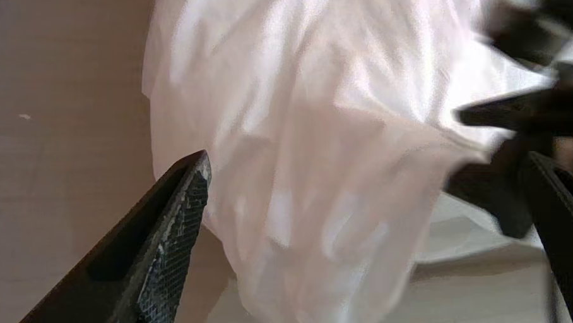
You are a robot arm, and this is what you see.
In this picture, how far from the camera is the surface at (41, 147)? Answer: Around 44.2 in.
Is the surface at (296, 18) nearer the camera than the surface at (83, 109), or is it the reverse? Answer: The surface at (296, 18) is the nearer one.
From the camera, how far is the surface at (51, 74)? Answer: It's about 51.0 in away.
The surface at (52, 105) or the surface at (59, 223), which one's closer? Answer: The nearer one is the surface at (59, 223).
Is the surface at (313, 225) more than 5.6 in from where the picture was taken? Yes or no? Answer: Yes.
